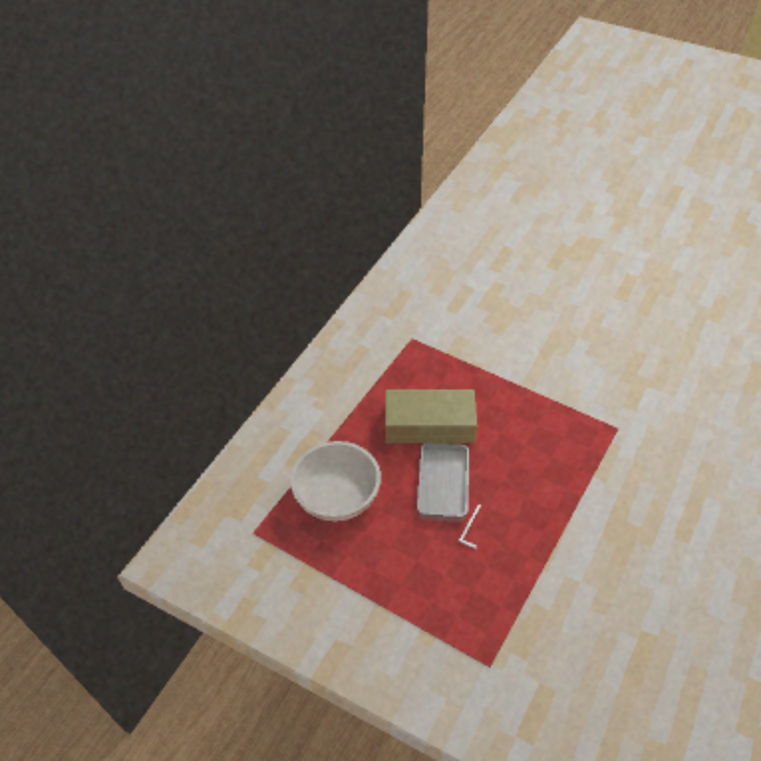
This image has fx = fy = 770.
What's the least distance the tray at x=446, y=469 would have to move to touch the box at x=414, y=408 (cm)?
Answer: about 0.6cm
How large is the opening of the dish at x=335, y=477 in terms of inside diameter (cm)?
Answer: about 7.7cm
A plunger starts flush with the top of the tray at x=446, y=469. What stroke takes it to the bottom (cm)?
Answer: about 0.8cm
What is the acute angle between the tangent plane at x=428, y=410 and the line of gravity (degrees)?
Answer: about 90 degrees
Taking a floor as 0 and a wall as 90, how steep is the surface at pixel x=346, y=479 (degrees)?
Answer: about 0 degrees
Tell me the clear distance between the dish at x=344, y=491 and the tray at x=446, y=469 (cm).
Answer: about 3.8cm
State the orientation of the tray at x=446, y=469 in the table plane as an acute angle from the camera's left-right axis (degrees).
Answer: about 85 degrees
